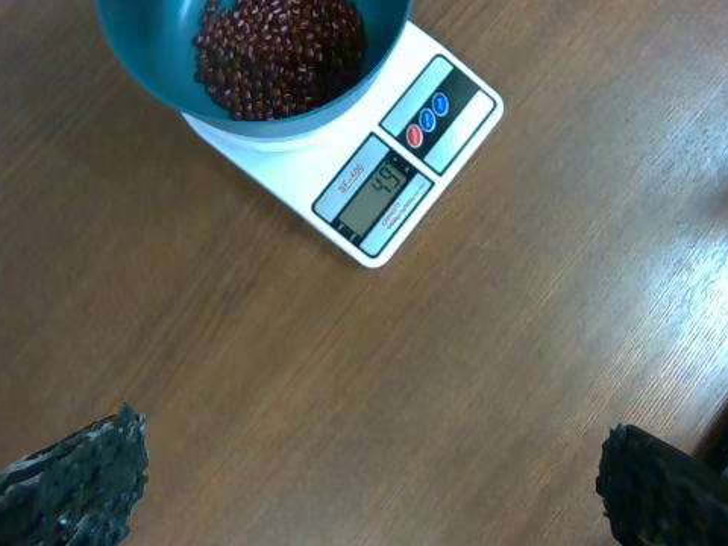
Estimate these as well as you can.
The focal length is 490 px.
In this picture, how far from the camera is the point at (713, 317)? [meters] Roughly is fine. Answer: 0.34 m
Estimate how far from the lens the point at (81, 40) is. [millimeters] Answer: 367 mm
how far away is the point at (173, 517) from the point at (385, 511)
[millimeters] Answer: 142 mm
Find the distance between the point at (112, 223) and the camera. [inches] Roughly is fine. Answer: 14 in
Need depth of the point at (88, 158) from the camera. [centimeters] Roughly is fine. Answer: 36 cm
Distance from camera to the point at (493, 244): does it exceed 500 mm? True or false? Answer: false
